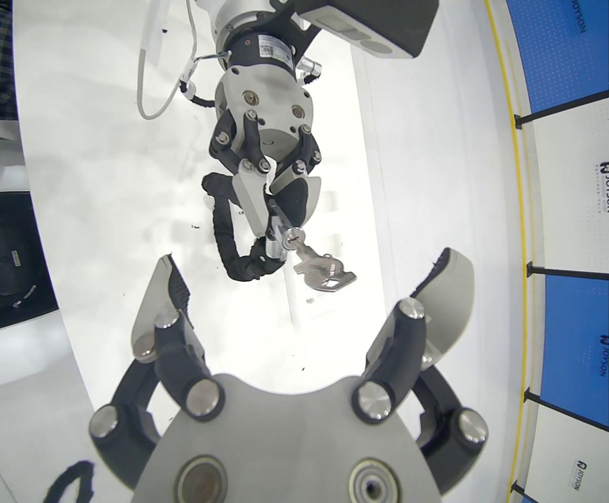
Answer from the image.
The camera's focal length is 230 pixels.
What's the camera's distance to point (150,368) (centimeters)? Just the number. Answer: 7.2
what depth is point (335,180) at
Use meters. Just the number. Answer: 0.452
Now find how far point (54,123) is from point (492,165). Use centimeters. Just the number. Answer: 264.6
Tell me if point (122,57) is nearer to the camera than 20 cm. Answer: No.
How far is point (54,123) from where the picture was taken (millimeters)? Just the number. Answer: 295
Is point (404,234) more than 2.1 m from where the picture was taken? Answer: No.
